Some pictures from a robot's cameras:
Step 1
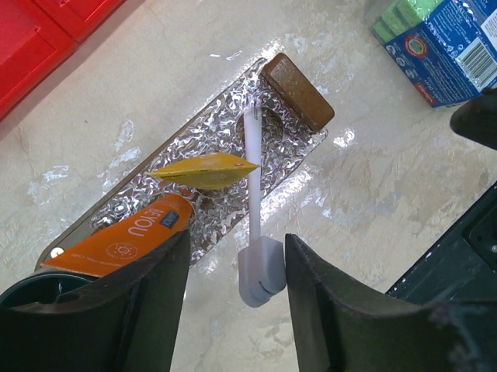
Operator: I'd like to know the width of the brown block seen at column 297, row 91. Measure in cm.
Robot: 2.1
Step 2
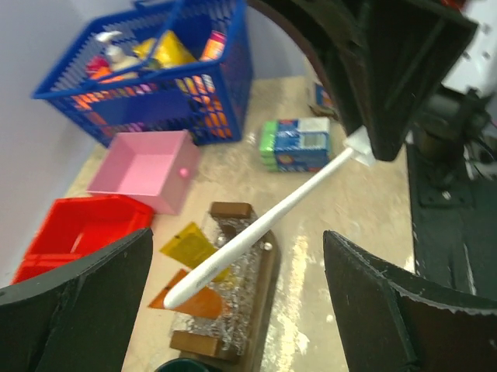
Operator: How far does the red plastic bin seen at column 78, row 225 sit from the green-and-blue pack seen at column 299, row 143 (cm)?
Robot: 45.6
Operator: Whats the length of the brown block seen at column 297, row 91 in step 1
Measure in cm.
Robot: 5.8
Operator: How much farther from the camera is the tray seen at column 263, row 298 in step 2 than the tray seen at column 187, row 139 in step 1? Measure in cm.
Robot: 19.8
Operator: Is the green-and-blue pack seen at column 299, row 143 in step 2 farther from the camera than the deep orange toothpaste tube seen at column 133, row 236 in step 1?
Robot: yes
